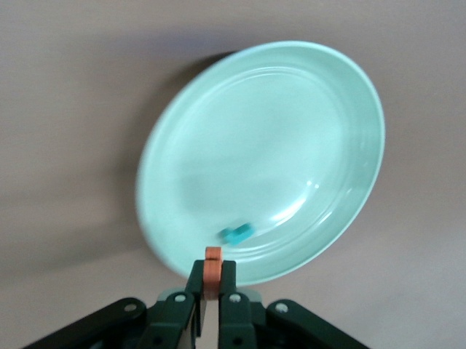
the pale green plate, width
Use inches. Leave out the unit.
7.6
Quick one: depth of the pale green plate? Use inches. Leave out the unit.
8.6
